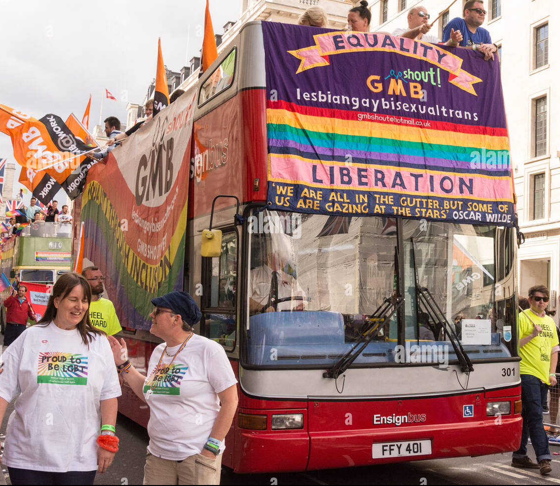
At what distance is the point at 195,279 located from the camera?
647cm

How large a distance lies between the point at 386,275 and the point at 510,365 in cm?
149

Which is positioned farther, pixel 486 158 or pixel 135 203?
pixel 135 203

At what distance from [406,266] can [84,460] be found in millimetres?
3099

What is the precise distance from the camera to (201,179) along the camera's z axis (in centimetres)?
658

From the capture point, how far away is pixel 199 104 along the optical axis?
6.84 meters

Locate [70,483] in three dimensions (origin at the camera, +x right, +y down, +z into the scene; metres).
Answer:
(-1.05, 1.21, 3.60)

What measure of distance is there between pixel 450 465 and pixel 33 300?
813 centimetres

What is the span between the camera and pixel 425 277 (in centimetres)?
590

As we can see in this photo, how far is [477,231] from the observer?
247 inches

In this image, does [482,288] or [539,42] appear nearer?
[482,288]

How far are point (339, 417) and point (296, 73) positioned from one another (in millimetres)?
2763

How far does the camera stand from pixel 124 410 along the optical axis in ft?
28.6

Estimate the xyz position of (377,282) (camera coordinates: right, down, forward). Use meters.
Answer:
(0.78, 0.32, 5.75)

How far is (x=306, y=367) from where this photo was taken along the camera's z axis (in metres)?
5.44

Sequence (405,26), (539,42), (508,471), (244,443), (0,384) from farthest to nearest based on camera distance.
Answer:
1. (405,26)
2. (539,42)
3. (508,471)
4. (244,443)
5. (0,384)

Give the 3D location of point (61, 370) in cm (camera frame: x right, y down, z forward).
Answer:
(-112, 65, 367)

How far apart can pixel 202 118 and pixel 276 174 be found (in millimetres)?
1438

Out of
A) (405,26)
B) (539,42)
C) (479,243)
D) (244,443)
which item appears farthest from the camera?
(405,26)

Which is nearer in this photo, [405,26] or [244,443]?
[244,443]

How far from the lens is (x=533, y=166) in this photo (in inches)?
1112

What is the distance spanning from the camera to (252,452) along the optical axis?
17.2 ft

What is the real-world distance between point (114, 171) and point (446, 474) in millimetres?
5740
